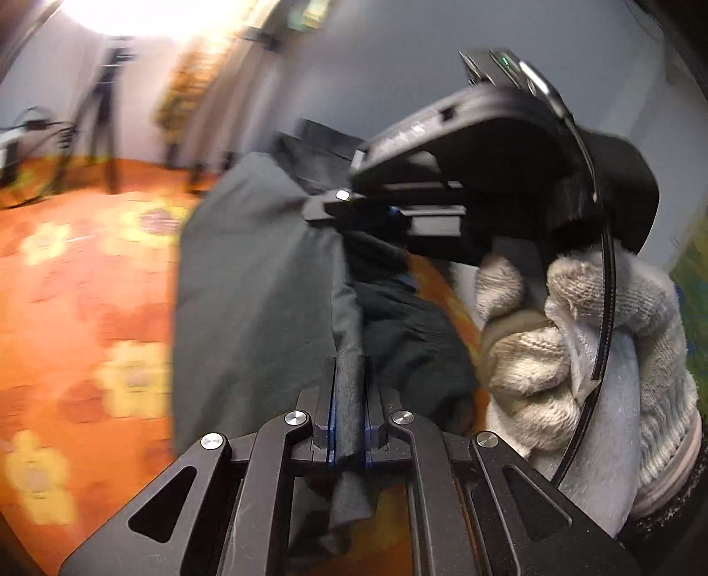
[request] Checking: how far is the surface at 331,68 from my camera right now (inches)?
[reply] Its depth is about 13.3 in.
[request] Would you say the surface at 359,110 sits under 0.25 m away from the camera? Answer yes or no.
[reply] no
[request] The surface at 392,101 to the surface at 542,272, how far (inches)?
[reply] Close to 19.3 in.
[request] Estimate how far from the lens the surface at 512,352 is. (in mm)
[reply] 80 mm from the camera.
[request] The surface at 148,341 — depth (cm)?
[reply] It's 16.8 cm away.
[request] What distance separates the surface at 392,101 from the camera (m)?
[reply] Depth: 0.419 m.
